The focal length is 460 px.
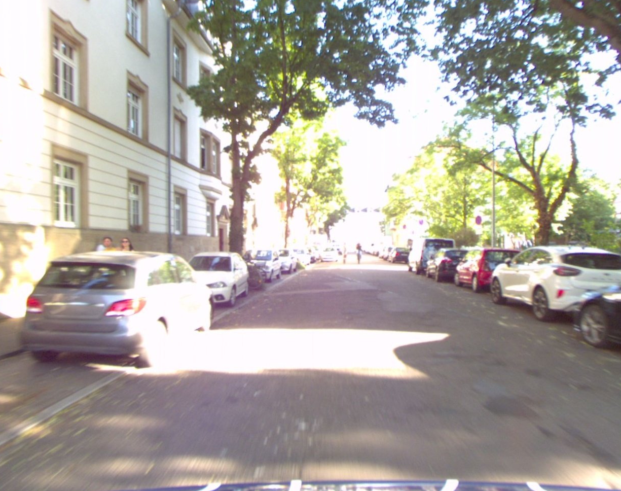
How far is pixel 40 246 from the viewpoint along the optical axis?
10.2 metres

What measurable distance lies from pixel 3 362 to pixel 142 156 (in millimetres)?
10121

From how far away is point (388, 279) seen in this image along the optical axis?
20.1m

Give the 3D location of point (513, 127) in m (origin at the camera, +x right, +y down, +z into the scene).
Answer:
(10.93, -6.39, 25.46)

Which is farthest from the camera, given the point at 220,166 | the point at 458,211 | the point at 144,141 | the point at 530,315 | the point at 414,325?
the point at 458,211

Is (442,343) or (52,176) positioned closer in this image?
(442,343)

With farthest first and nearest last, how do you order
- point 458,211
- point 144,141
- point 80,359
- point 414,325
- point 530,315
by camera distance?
1. point 458,211
2. point 144,141
3. point 530,315
4. point 414,325
5. point 80,359

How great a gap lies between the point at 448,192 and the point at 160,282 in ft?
117

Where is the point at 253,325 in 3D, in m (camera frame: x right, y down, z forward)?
(-1.27, 1.75, 10.03)

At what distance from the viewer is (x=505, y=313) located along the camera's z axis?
10.9m

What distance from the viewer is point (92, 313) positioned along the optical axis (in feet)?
18.5

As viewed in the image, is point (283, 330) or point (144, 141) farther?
point (144, 141)

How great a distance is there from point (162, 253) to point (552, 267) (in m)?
13.0

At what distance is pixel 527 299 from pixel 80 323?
342 inches

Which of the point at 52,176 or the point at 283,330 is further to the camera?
the point at 52,176

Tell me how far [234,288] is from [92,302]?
7047mm

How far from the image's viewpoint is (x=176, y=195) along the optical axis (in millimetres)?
18852

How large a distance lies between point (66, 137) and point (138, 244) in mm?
4595

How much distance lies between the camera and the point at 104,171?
1308 centimetres

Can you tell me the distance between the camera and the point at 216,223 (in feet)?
79.3

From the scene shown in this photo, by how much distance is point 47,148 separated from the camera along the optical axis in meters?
10.5

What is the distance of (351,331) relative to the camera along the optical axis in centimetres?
866

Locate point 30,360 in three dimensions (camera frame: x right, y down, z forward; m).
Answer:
(-3.51, 1.44, 5.63)
